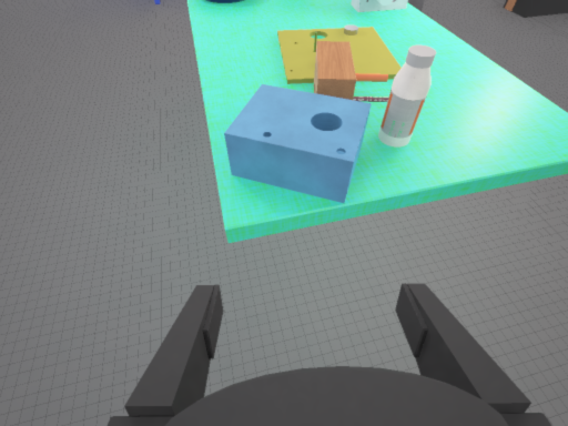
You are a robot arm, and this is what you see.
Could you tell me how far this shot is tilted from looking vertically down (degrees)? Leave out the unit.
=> 39
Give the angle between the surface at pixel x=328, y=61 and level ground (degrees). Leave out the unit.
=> 0
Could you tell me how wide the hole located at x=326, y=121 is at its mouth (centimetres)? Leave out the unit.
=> 4
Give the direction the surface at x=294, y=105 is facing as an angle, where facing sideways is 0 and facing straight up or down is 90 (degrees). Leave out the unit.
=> 90
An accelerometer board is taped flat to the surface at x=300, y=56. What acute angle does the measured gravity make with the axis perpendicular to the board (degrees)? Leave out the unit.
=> 0
